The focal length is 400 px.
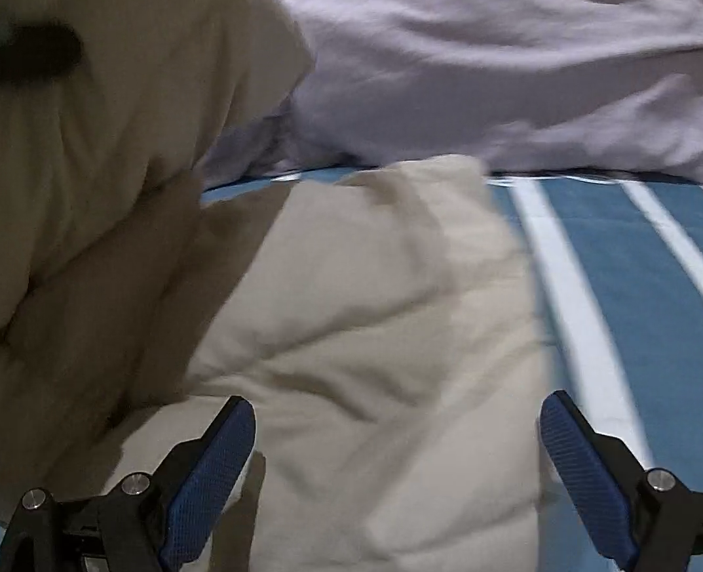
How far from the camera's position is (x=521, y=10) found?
0.311m

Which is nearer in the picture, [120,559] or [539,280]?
[120,559]

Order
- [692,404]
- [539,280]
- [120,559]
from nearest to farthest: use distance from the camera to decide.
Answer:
[120,559] → [692,404] → [539,280]

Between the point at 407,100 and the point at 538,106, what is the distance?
5.24 inches

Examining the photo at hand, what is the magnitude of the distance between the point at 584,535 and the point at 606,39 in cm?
44.6

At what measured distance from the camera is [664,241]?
0.270 m

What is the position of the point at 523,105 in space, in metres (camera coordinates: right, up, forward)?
(0.166, 0.180, 0.345)

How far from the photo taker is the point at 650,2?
0.934ft

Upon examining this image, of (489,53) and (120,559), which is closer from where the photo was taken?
(120,559)

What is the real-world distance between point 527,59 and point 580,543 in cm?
39.4

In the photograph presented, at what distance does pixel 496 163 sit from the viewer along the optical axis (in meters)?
0.385

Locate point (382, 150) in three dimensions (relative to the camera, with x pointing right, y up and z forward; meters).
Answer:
(0.031, 0.144, 0.415)

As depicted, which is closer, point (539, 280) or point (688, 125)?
point (539, 280)

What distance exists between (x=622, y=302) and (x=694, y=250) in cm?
12.1

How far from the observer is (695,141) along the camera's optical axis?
324mm

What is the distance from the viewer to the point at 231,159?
0.465 m

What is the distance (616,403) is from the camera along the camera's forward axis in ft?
0.566

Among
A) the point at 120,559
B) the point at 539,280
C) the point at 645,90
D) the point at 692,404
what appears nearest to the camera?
the point at 120,559

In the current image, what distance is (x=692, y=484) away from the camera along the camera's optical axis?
0.124 meters

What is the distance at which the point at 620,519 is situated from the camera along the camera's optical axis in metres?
0.055

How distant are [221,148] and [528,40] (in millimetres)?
365

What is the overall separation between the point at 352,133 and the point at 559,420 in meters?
0.380

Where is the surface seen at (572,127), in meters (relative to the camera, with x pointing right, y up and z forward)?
(0.223, 0.165, 0.348)
